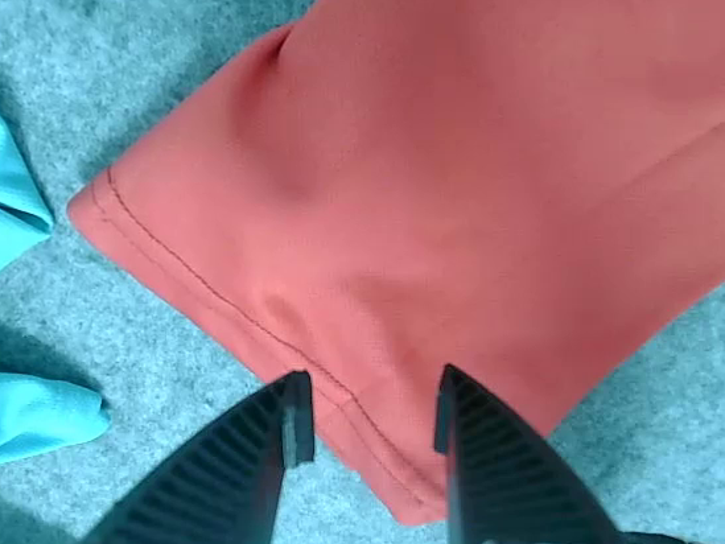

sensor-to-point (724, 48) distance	17.3 centimeters
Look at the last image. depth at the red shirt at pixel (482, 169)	18.3 centimeters
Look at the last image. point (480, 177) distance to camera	18.4 centimeters
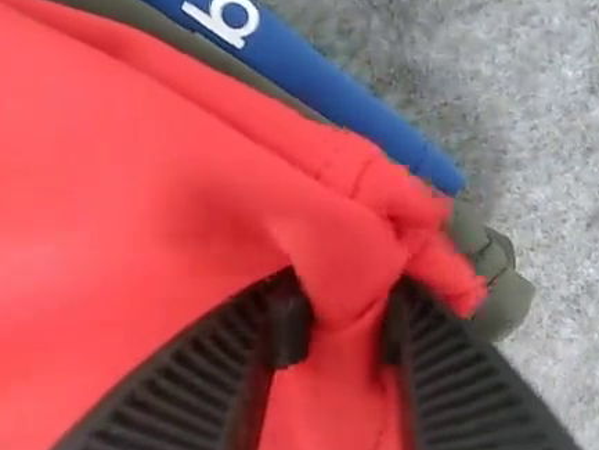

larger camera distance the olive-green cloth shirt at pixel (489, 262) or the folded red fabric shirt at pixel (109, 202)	the olive-green cloth shirt
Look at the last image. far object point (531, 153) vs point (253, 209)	point (531, 153)
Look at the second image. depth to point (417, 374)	10.1 centimeters
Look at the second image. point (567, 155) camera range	20.0 centimeters
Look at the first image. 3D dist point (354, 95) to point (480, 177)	4.6 centimeters
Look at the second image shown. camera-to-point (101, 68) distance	12.5 centimeters
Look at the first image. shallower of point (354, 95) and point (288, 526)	point (354, 95)
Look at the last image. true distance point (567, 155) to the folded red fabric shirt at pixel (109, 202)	14.4 centimeters
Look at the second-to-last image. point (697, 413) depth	24.0 centimeters
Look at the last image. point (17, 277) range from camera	14.1 centimeters
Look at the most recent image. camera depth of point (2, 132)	13.1 centimeters
